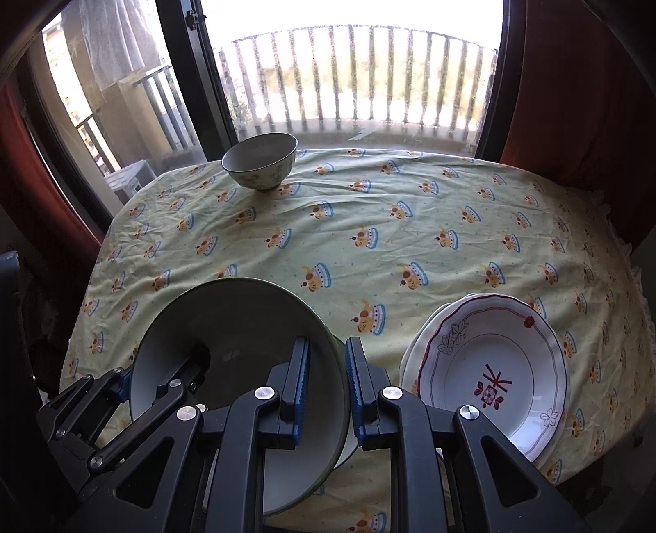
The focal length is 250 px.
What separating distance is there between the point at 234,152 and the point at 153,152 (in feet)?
7.58

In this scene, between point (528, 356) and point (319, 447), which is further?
point (528, 356)

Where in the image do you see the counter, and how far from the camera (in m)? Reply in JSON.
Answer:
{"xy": [369, 213], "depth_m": 0.351}

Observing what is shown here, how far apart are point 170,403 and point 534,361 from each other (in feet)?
1.01

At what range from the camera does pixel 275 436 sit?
0.211 ft

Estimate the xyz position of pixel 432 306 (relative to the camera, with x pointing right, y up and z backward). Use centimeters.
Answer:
(12.1, -2.8, -26.9)

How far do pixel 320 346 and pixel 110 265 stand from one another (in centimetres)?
47.1

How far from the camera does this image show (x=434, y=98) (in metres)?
0.49

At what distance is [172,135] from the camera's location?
5.965 feet

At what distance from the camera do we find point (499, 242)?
0.31 meters

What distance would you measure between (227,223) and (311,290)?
0.18m

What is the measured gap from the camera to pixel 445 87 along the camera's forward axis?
45.7 centimetres

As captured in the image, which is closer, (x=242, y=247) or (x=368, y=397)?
(x=368, y=397)

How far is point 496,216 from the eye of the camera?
1.111 ft

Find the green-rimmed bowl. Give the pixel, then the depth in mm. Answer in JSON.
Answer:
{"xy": [242, 352], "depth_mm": 142}

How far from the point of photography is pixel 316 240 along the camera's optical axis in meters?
0.33

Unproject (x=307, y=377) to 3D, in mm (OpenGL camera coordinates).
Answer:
(-7, -38, -96)

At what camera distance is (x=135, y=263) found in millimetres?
341

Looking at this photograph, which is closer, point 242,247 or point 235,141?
point 242,247
